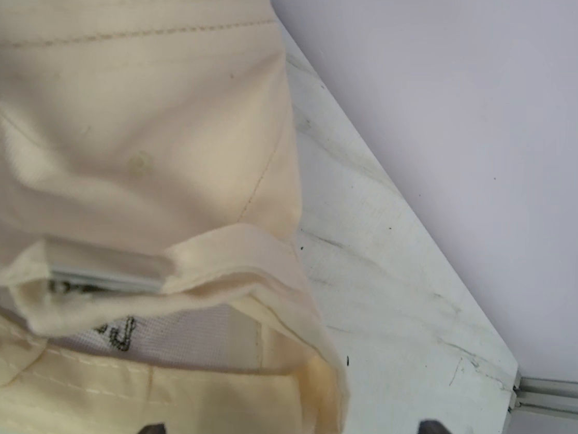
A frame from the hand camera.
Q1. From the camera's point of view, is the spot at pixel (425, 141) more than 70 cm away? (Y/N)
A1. N

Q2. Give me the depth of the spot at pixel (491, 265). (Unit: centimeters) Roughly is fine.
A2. 40 cm

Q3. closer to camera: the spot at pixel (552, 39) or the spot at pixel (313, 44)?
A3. the spot at pixel (552, 39)

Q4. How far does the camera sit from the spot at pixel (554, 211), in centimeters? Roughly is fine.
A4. 32 cm

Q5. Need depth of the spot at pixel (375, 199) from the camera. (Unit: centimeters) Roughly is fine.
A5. 36 cm

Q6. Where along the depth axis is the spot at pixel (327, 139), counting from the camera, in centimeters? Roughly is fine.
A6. 34 cm

